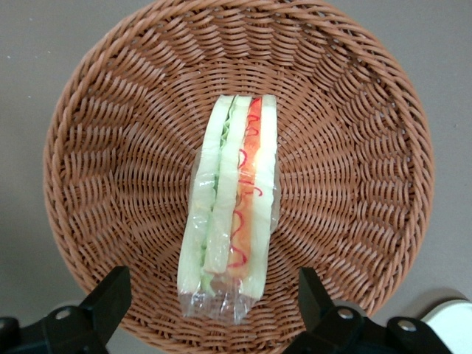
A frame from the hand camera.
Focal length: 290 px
1. what correction lines the end effector up with the sandwich @ (232,200)? horizontal and vertical
I need it in m.
right by 0.009 metres / up by 0.040 metres
2. how far in front of the tool tip is the sandwich @ (232,200), along the approach
I need it in m.
around 0.012 metres
